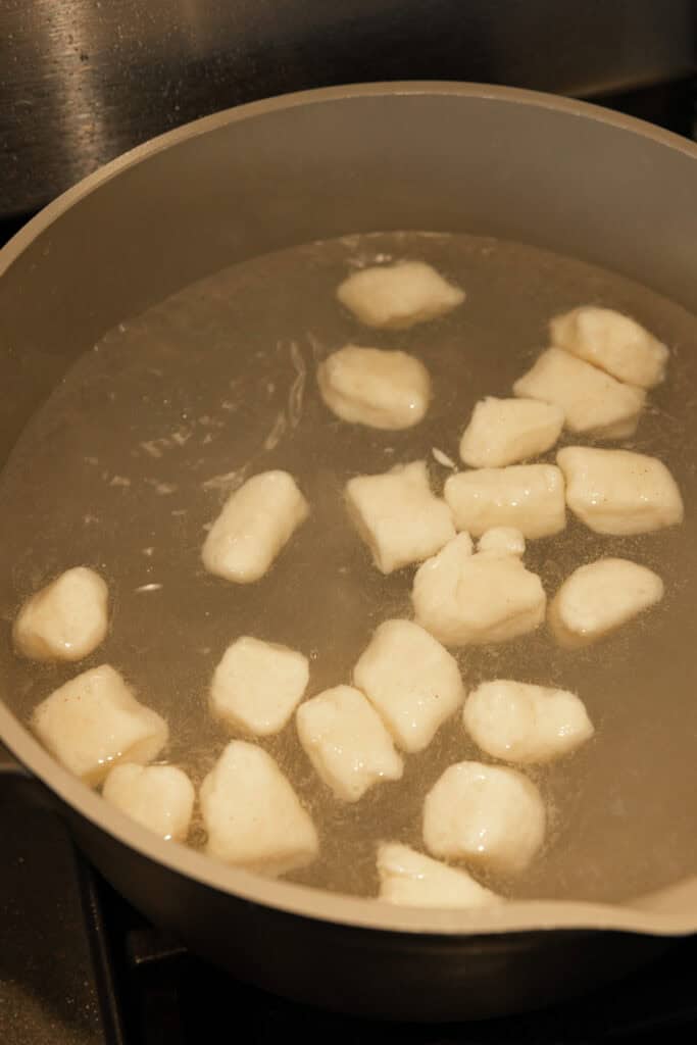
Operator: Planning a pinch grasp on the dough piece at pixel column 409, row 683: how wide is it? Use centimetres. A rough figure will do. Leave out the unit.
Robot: 3
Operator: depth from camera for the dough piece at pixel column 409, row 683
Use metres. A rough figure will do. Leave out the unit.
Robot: 0.56
